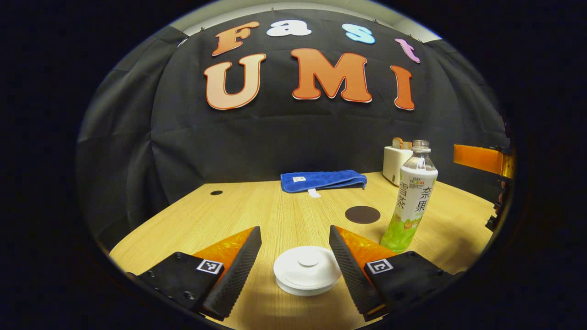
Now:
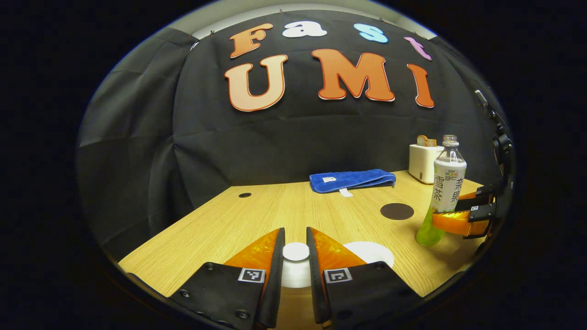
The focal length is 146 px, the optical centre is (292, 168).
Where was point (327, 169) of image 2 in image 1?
[299, 169]
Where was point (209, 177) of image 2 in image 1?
[184, 174]
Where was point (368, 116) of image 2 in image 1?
[342, 117]
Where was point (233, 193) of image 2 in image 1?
[206, 190]
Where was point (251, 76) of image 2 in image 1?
[229, 74]
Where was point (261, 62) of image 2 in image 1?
[240, 61]
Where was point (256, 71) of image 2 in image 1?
[233, 69]
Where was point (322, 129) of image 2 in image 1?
[293, 128]
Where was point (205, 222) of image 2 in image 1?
[176, 219]
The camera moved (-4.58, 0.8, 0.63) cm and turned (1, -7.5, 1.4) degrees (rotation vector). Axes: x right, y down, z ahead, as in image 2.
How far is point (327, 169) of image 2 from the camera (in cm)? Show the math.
In image 1: (299, 169)
Lens distortion: small
Without the rotation = (299, 169) rotated by (-1, 7.5, -1.4) degrees = (318, 171)
Shift in x = 318 − 327 = -9 px, too small to triangulate
Depth ≈ 65.0 cm
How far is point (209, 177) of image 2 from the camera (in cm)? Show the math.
In image 1: (184, 174)
Lens distortion: too large to triangulate
Depth ≈ 66.8 cm
